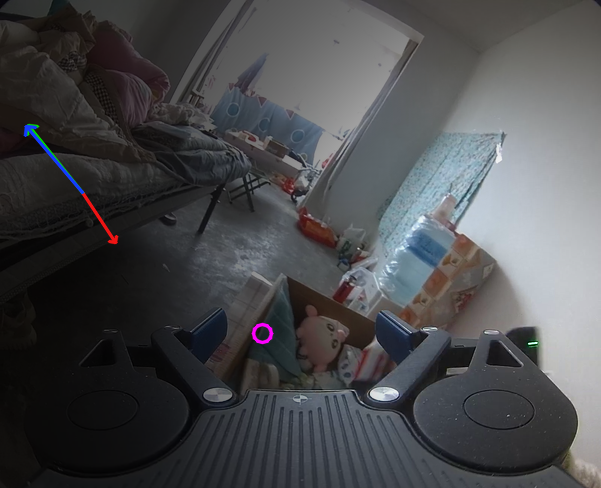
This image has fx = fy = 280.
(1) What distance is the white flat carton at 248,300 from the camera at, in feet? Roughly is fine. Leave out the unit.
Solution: 2
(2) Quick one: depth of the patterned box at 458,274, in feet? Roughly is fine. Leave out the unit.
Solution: 3
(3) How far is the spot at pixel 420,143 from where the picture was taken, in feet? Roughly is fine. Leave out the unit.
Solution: 8
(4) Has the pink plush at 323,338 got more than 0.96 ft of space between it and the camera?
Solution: yep
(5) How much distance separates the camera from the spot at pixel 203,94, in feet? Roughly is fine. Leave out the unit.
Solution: 9
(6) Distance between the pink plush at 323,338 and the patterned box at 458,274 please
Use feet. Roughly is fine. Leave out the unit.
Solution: 2
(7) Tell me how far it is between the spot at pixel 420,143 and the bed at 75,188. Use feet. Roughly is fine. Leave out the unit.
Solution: 9
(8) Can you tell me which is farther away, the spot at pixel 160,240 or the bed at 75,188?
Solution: spot at pixel 160,240
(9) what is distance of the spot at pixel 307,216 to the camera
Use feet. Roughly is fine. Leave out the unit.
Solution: 8
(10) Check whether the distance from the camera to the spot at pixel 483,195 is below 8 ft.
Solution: yep
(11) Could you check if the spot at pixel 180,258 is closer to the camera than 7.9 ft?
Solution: yep
